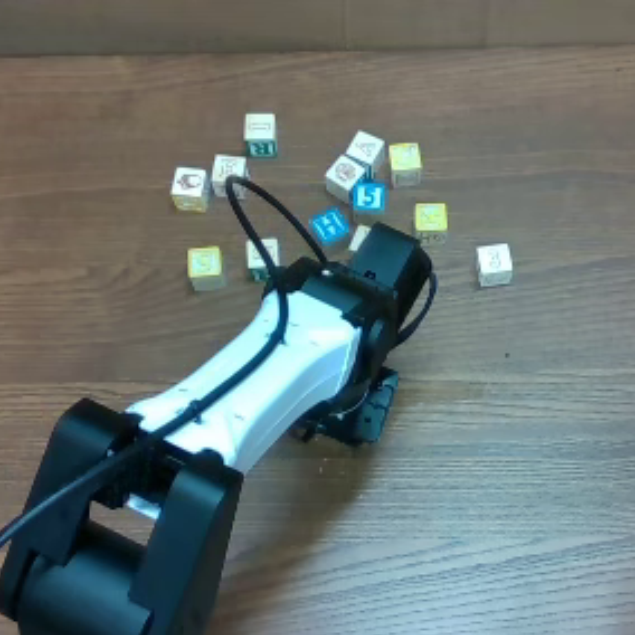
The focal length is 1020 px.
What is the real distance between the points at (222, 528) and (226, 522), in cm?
0.4
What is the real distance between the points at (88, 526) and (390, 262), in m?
0.31
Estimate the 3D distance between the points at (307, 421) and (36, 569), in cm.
34.9
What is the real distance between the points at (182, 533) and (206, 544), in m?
0.01
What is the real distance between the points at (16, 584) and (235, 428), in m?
0.13
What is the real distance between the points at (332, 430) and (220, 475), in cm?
34.4
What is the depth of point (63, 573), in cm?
49.5
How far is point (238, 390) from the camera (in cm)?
54.2
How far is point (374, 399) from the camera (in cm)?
83.3
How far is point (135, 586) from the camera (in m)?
0.48
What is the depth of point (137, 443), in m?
0.50
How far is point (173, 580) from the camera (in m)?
0.48
